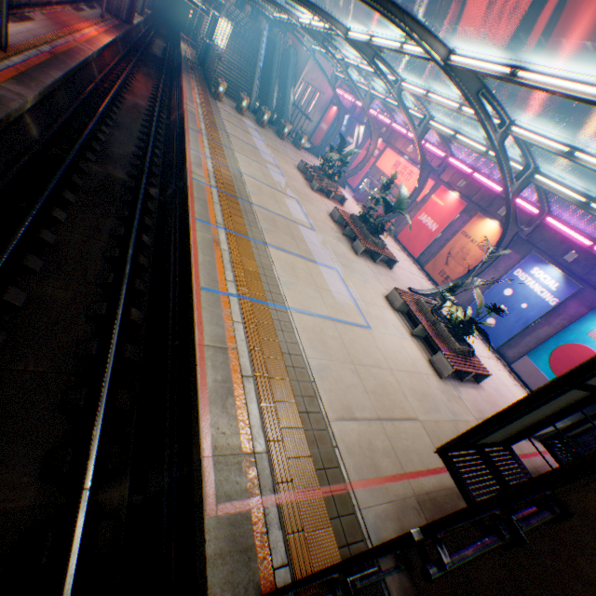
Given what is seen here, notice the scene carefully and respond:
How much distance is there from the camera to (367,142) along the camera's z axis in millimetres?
27047

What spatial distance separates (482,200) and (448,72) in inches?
433

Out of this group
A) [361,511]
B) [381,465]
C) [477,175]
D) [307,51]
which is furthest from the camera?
[307,51]

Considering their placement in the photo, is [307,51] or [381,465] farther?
[307,51]

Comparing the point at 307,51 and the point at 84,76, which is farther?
the point at 307,51

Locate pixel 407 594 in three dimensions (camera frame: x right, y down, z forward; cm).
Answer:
(157, 427, 429)

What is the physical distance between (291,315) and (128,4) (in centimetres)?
3463

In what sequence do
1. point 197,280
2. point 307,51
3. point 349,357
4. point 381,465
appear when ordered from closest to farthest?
1. point 381,465
2. point 197,280
3. point 349,357
4. point 307,51

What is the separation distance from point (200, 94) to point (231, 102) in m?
5.43

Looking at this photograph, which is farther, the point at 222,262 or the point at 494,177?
the point at 494,177

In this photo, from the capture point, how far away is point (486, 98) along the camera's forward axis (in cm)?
906

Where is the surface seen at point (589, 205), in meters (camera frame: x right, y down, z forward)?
(9.77, -3.11, 10.00)

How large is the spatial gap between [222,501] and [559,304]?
1584 centimetres

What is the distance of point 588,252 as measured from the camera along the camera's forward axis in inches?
506

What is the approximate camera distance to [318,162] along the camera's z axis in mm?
29141

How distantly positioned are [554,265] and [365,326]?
35.4 feet

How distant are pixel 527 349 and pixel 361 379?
11.2 m

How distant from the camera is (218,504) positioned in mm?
3855

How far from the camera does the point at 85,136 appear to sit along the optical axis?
34.2 ft

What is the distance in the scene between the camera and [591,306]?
12.4 metres

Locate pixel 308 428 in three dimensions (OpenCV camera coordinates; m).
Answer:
(0.20, 2.41, 5.49)

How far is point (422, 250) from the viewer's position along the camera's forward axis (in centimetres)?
1956

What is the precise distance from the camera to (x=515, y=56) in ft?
73.5
